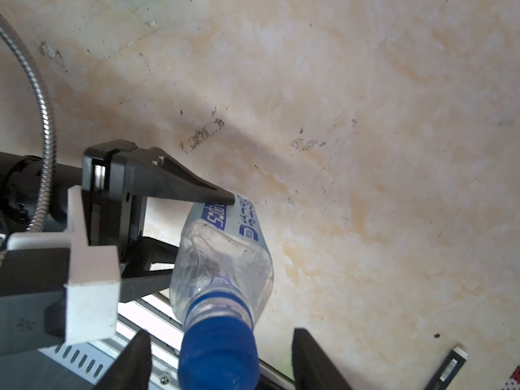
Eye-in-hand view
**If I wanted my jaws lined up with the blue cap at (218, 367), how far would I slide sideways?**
Left by 0.2 centimeters

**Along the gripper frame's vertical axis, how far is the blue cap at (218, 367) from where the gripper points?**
Down by 0.4 centimeters

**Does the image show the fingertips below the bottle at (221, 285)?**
Yes

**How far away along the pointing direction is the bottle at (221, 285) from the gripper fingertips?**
Around 3.4 centimeters

